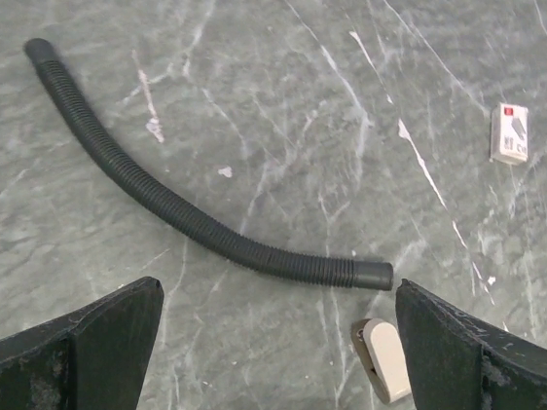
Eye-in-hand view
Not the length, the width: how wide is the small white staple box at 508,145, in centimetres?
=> It measures about 3.3 cm.
